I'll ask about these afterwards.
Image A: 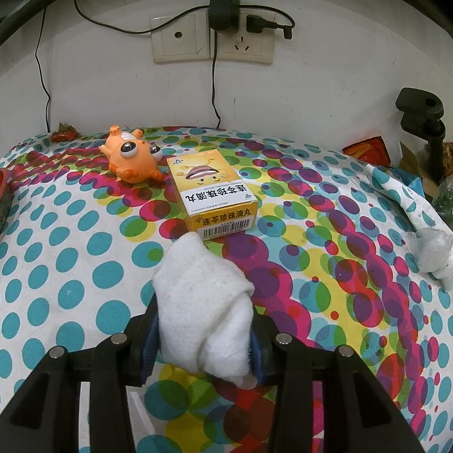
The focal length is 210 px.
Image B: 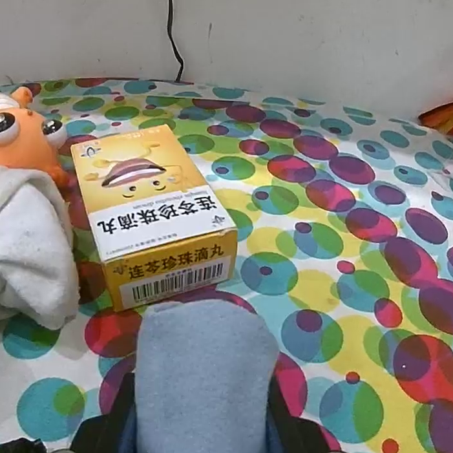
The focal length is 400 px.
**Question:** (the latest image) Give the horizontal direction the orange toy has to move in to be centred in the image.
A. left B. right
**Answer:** B.

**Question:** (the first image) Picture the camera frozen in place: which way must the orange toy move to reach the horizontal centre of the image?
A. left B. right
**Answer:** B.

